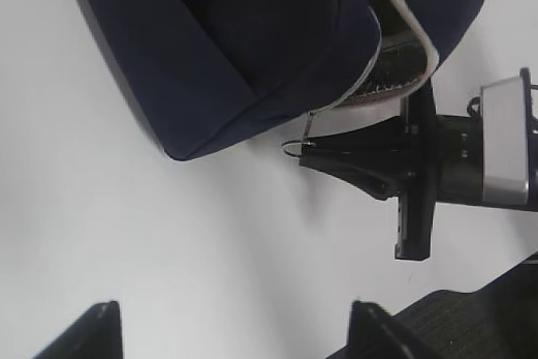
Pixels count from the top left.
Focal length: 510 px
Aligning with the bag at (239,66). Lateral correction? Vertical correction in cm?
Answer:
Right 0.9 centimetres; up 4.1 centimetres.
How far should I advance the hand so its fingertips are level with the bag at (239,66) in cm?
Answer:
About 20.7 centimetres.
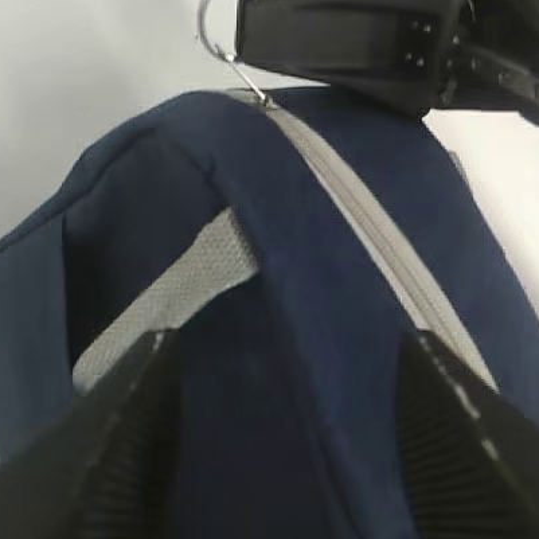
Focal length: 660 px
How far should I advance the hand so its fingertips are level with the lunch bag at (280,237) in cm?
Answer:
About 5.9 centimetres.
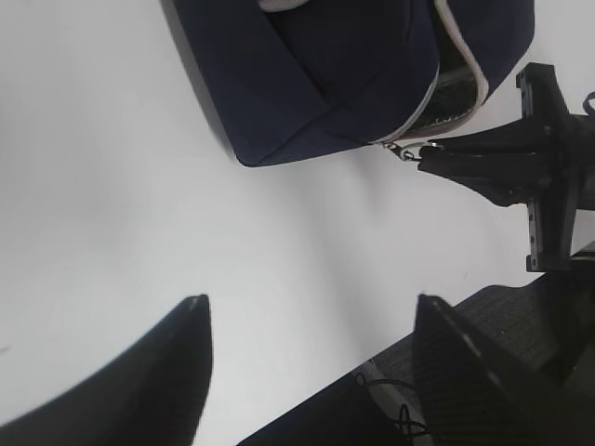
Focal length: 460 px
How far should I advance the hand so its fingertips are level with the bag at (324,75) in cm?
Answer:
About 19.6 centimetres.
